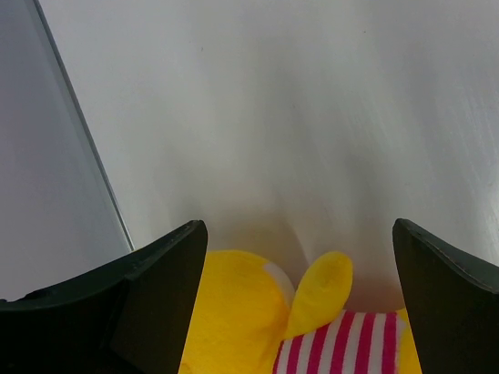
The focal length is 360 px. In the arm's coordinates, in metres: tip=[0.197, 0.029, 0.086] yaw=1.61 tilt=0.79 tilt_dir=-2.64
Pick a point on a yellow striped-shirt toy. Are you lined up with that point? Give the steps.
Yellow striped-shirt toy: pixel (301, 337)
Spot straight below the gripper: (350, 195)
Error right in the picture: about -0.007 m
Error up in the picture: about -0.063 m
Picture right, in the arm's axes = (cos(yaw), sin(yaw)) = (cos(1.61), sin(1.61)) = (-0.039, 0.999)
Picture up, in the arm's axes = (-sin(yaw), cos(yaw)) = (-0.999, -0.039)
Move = error right * picture right + error up * picture up = -0.007 * (-0.039, 0.999) + (-0.063) * (-0.999, -0.039) = (0.063, -0.005) m
New position = tip + move = (0.197, 0.029) + (0.063, -0.005) = (0.260, 0.024) m
Distance to move = sqrt(0.063^2 + (-0.005)^2) = 0.063 m
Lined up (within 0.02 m)? 0.063 >= 0.02, so no
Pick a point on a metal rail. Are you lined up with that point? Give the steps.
Metal rail: pixel (72, 146)
Spot straight below the gripper: (350, 195)
Error right in the picture: about -0.297 m
Error up in the picture: about 0.022 m
Picture right, in the arm's axes = (cos(yaw), sin(yaw)) = (cos(1.61), sin(1.61)) = (-0.039, 0.999)
Picture up, in the arm's axes = (-sin(yaw), cos(yaw)) = (-0.999, -0.039)
Move = error right * picture right + error up * picture up = -0.297 * (-0.039, 0.999) + 0.022 * (-0.999, -0.039) = (-0.010, -0.298) m
New position = tip + move = (0.197, 0.029) + (-0.010, -0.298) = (0.187, -0.269) m
Distance to move = sqrt((-0.010)^2 + (-0.298)^2) = 0.298 m
Lined up (within 0.02 m)? 0.298 >= 0.02, so no
